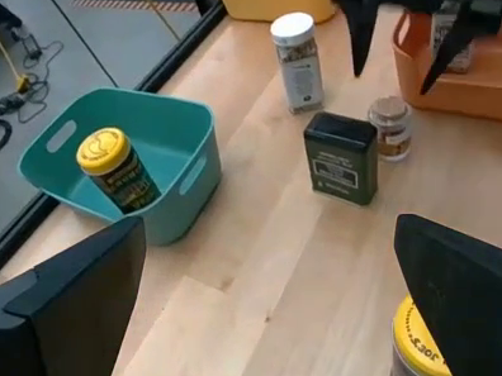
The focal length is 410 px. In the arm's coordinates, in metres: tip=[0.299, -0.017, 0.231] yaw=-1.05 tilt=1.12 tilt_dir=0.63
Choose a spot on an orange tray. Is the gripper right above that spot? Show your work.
Orange tray: at (486, 93)
Spot straight below the gripper: below the picture
Error right in the picture ≈ 0.198 m
Error up in the picture ≈ 0.250 m
Picture right, in the arm's axes = (cos(yaw), sin(yaw)) = (cos(-1.05), sin(-1.05)) = (0.498, -0.867)
Picture up, in the arm's axes = (-sin(yaw), cos(yaw)) = (0.867, 0.498)
Move = error right · picture right + error up · picture up = 0.198 · (0.498, -0.867) + 0.250 · (0.867, 0.498) = (0.315, -0.047) m
Goal = tip + move = (0.299, -0.017) + (0.315, -0.047) = (0.614, -0.064) m
Length of the move = √(0.315² + (-0.047)²) = 0.318 m
Lined up (within 0.02 m)? 0.318 ≥ 0.02, so no
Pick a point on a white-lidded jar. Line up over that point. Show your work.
White-lidded jar: at (292, 27)
Spot straight below the gripper: below the picture
Error right in the picture ≈ 0.030 m
Error up in the picture ≈ 0.332 m
Picture right, in the arm's axes = (cos(yaw), sin(yaw)) = (cos(-1.05), sin(-1.05)) = (0.498, -0.867)
Picture up, in the arm's axes = (-sin(yaw), cos(yaw)) = (0.867, 0.498)
Move = error right · picture right + error up · picture up = 0.030 · (0.498, -0.867) + 0.332 · (0.867, 0.498) = (0.303, 0.139) m
Goal = tip + move = (0.299, -0.017) + (0.303, 0.139) = (0.602, 0.122) m
Length of the move = √(0.303² + 0.139²) = 0.333 m
Lined up already (within 0.02 m)? 0.333 ≥ 0.02, so no
